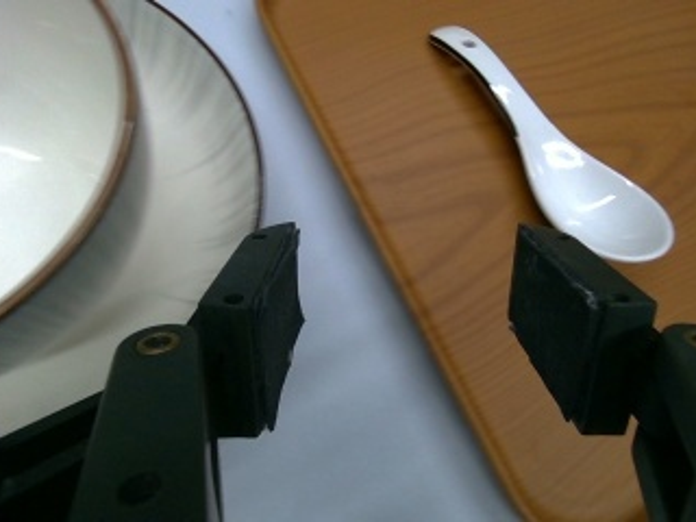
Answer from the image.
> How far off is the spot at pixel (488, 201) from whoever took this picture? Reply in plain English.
The estimated depth of the spot at pixel (488, 201) from the camera is 0.185 metres.
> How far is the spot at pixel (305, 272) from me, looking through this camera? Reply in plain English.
The depth at the spot at pixel (305, 272) is 0.166 metres.
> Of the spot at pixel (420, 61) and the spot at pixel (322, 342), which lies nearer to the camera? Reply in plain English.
Checking the spot at pixel (420, 61) against the spot at pixel (322, 342), the one with less depth is the spot at pixel (322, 342).
